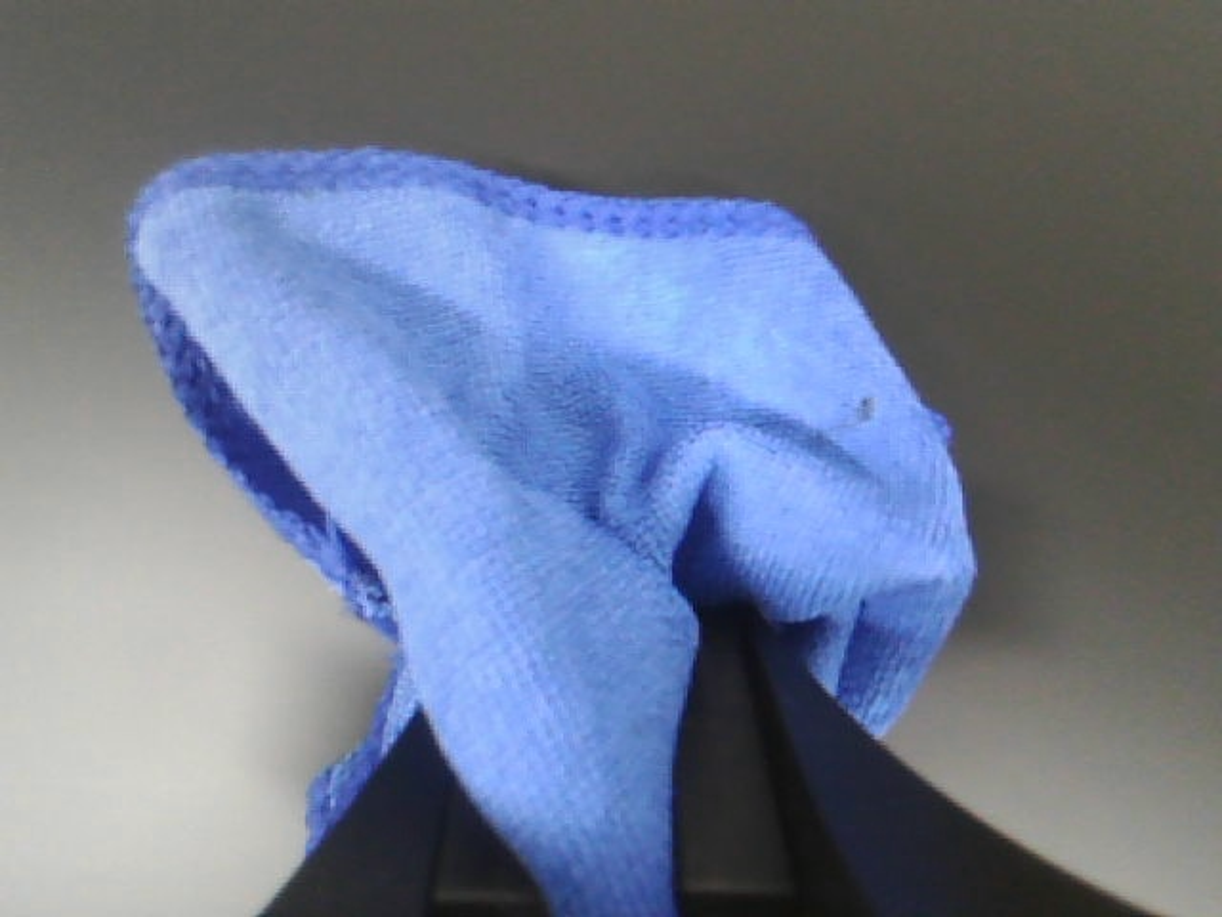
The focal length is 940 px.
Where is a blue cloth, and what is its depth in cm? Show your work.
Location: (545, 419)
Endpoints: (324, 571), (908, 386)
Apparent size = √((908 - 324)² + (571 - 386)²) = 613 px
True size ≈ 8.4 cm
Distance = focal length · true size / apparent size = 940 · 8.4 / 613 = 12.9 cm
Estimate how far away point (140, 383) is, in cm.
15.3
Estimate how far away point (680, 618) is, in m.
0.104
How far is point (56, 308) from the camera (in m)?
0.154
